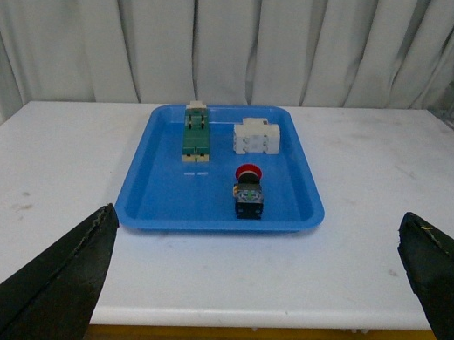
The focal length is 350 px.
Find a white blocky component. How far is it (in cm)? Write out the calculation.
Position in the image: (255, 135)
Edge pixels: (234, 136), (279, 136)
Span in the image = 279 - 234 = 45 px
Actual span ≈ 7.5 cm
Distance from the camera = focal length * actual span / span in the image = 350 * 7.5 / 45 = 58.3 cm
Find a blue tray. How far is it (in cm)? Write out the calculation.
Position in the image: (170, 193)
Edge pixels: (130, 167), (309, 169)
Span in the image = sqrt((309 - 130)^2 + (169 - 167)^2) = 179 px
Actual span ≈ 25.9 cm
Distance from the camera = focal length * actual span / span in the image = 350 * 25.9 / 179 = 50.6 cm
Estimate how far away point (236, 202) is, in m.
0.45
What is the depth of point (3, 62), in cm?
68.4
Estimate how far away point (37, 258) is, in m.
0.07
